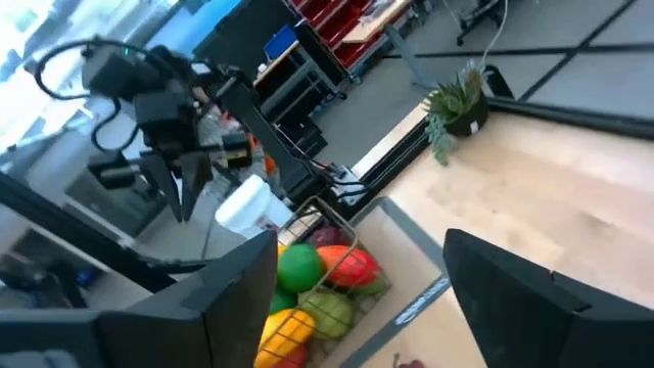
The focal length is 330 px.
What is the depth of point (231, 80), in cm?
68.2
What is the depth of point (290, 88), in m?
4.125
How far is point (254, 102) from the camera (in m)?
0.716
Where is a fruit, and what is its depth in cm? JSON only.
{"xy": [300, 269], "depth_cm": 46.9}
